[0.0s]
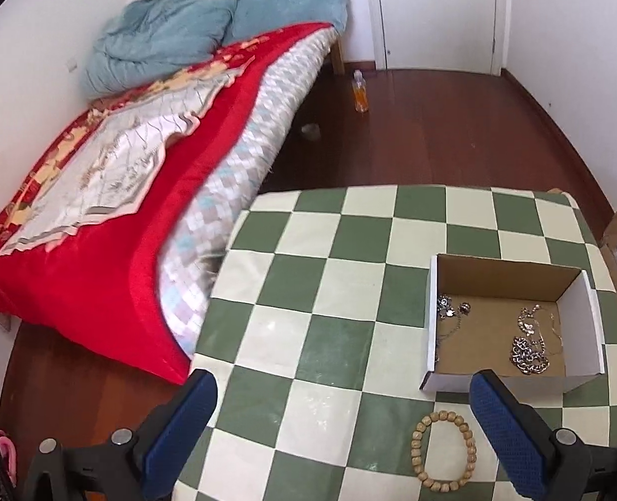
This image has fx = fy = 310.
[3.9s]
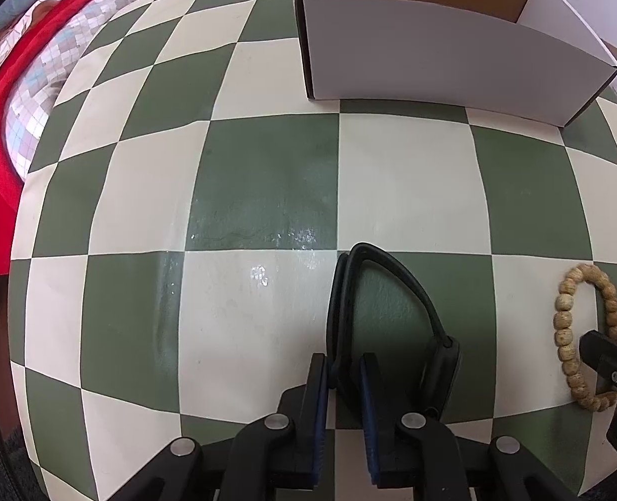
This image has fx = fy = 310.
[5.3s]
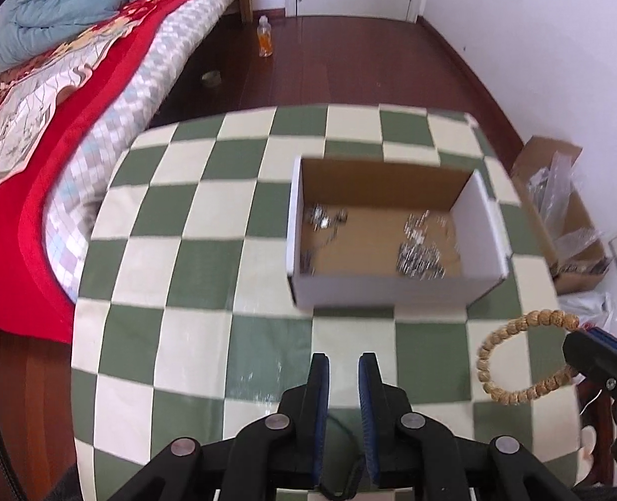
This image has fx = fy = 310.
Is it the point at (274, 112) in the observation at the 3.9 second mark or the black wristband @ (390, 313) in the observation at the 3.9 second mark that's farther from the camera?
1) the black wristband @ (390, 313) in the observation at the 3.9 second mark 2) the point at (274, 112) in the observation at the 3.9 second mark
2)
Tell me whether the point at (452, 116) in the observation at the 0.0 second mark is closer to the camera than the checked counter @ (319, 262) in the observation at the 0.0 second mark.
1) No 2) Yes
1)
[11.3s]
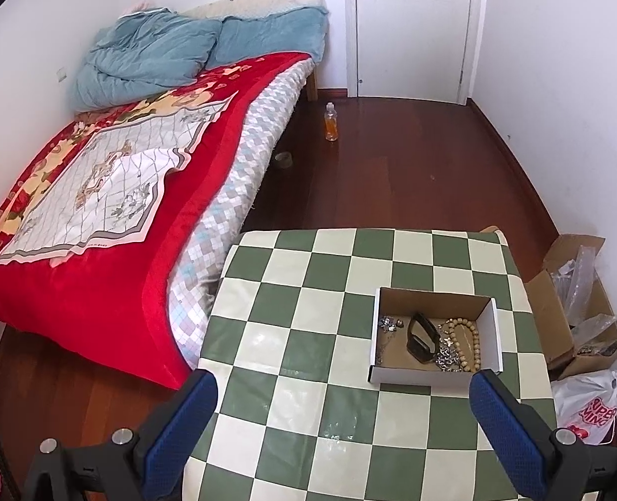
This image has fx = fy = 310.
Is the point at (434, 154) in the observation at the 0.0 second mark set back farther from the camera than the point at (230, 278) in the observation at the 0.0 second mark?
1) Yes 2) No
1)
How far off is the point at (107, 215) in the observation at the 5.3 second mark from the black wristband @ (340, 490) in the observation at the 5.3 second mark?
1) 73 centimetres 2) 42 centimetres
2)
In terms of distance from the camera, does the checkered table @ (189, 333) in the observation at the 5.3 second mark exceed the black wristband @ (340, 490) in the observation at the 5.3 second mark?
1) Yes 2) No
1)
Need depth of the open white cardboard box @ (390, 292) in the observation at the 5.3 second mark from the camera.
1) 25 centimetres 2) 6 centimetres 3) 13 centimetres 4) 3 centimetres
1)
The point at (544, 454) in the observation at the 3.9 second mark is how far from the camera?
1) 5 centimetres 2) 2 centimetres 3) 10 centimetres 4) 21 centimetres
3)
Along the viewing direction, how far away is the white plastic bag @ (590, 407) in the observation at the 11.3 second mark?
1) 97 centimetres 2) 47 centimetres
2)
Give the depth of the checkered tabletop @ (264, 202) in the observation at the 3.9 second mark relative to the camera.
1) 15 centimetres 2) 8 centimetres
1)
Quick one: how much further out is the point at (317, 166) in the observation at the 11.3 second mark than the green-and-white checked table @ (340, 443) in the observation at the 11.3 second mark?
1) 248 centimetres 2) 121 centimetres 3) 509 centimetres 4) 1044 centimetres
2)
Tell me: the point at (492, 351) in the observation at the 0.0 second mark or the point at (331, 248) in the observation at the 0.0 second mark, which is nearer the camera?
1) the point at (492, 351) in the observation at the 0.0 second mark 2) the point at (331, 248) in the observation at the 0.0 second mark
1)
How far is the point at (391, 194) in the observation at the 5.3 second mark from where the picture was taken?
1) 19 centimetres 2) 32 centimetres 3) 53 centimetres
2)
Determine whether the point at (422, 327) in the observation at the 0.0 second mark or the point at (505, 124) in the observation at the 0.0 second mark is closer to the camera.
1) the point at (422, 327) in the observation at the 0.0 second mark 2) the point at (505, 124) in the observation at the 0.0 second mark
1)
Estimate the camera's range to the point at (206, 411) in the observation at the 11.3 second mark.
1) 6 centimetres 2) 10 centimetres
2)
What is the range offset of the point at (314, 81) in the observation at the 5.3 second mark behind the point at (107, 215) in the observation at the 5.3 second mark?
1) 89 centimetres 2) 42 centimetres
1)
